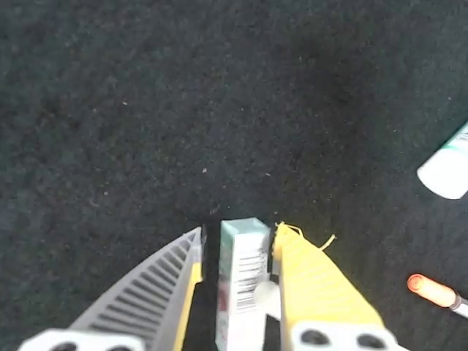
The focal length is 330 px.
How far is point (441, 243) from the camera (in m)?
0.19
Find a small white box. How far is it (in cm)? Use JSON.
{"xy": [244, 246], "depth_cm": 12.5}
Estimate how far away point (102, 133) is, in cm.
11.8
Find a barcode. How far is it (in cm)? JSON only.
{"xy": [251, 263], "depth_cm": 12.7}
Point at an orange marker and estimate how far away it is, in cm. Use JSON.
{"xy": [439, 294], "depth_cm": 18.2}
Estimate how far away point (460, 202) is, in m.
0.19
